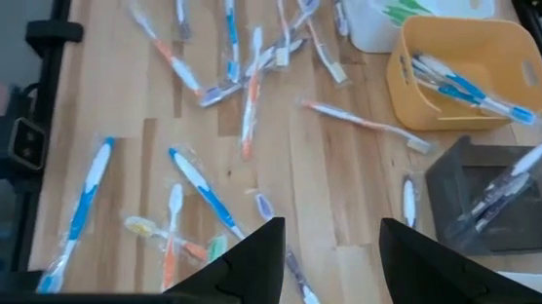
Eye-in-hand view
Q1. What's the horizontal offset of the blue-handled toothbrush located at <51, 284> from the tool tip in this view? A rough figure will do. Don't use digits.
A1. Left: twenty-five centimetres.

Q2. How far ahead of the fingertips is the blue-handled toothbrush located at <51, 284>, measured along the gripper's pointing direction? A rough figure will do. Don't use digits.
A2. Fifteen centimetres.

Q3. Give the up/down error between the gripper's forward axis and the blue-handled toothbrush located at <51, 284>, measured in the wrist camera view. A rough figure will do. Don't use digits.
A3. Down: fifteen centimetres.

